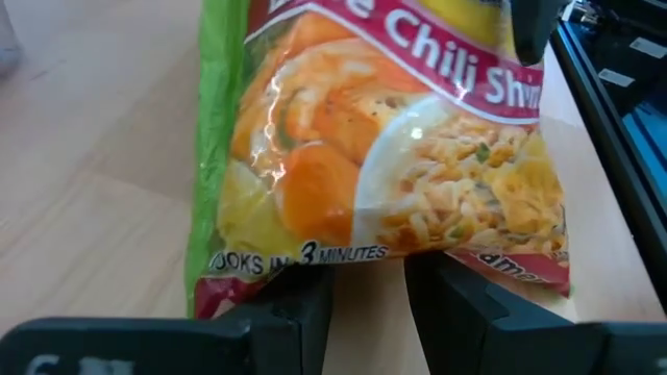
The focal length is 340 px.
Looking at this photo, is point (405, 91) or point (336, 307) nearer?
point (405, 91)

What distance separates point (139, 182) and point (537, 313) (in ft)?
0.41

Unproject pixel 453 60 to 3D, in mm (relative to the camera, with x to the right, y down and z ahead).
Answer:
(29, -32, 83)

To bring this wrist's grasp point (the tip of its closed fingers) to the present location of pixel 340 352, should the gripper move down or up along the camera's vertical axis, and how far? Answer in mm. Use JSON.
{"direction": "down", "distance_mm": 31}

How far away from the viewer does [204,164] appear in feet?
0.32

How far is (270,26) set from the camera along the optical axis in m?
0.08

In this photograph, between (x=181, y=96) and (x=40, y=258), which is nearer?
(x=40, y=258)

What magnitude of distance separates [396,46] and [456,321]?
0.06 meters

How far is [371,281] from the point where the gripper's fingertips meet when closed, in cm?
1.8

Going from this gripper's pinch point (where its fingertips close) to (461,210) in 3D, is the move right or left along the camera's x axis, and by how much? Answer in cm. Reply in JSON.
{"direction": "right", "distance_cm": 1.9}

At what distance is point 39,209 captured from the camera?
0.11 metres

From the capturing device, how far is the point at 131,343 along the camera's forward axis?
3.5 centimetres

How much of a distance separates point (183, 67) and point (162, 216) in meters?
0.08

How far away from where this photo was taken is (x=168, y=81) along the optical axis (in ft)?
0.50

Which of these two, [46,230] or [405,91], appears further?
[46,230]

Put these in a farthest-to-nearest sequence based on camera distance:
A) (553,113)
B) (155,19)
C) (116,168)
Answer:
(553,113) → (155,19) → (116,168)

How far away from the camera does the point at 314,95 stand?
74mm

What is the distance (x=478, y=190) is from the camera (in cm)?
8.1

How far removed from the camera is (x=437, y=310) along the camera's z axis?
7.8 cm

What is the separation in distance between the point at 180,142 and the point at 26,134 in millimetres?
52

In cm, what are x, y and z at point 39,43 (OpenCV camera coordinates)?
(-13.1, -6.5, 14.7)

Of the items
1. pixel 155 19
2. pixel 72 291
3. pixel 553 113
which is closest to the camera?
pixel 72 291

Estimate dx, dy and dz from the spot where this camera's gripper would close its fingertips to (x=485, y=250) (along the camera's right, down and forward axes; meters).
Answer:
(0.031, -0.003, -0.016)

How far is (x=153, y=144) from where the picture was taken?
0.431ft

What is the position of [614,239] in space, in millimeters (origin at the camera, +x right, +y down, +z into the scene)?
(135, 23, 162)

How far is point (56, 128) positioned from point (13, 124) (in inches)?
0.53

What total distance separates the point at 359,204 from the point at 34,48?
0.549ft
